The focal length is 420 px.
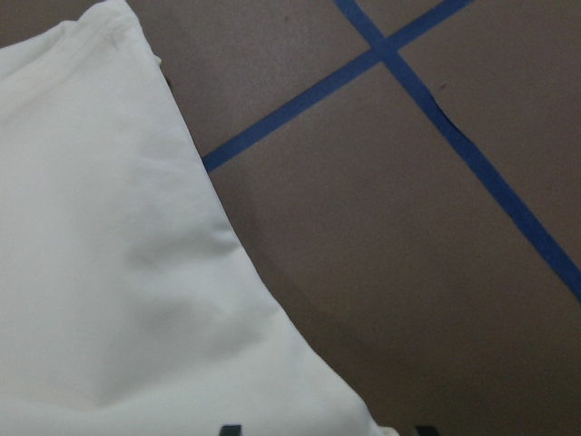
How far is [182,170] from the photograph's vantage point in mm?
218

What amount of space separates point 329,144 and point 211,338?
11.7cm

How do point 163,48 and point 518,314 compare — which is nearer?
point 518,314

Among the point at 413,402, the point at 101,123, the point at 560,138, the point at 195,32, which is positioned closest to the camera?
the point at 413,402

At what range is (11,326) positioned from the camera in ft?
0.707

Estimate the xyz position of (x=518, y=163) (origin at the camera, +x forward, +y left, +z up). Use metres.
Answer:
(0.211, -0.114, 0.027)

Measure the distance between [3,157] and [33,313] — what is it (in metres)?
0.093

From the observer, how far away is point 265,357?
0.645ft

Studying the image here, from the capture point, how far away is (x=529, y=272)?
197 mm

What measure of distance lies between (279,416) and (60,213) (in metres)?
0.154

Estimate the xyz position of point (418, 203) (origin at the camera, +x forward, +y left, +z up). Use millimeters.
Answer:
(213, -64, 6)

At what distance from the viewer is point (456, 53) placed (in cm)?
23.0

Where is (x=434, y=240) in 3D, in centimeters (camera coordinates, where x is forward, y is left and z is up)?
(20.7, -7.0, -1.2)

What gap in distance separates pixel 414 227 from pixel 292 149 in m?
0.076

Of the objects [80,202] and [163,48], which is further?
[163,48]

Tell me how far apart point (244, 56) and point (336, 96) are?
2.42 inches

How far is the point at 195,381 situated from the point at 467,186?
0.164 meters

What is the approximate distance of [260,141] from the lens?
9.18 inches

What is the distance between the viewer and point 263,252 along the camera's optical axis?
0.712ft

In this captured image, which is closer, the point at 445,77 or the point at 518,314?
the point at 518,314

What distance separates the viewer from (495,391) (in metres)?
0.187

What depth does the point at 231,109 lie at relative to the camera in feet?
0.790

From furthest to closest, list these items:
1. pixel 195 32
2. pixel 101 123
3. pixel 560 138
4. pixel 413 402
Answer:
pixel 195 32, pixel 101 123, pixel 560 138, pixel 413 402
